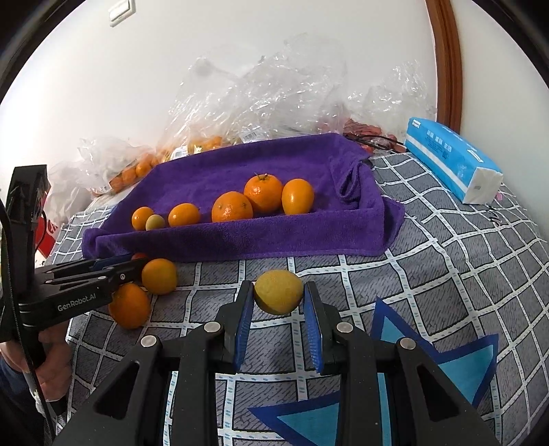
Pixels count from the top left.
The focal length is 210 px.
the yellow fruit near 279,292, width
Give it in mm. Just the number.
26
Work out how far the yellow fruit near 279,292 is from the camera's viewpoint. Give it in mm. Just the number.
107
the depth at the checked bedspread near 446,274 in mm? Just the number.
119
